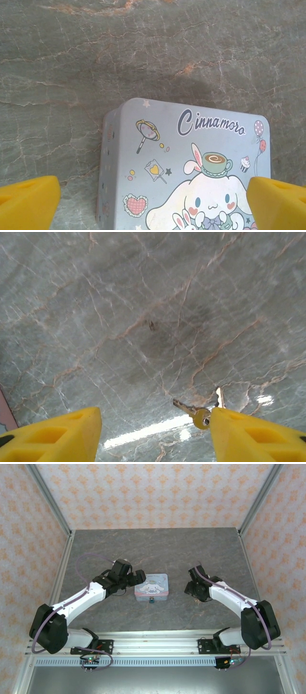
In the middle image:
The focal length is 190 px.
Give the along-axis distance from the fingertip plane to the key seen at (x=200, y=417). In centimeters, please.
3.0 cm from the fingertips.
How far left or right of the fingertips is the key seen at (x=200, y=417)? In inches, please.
It comes to 1.3 in right.
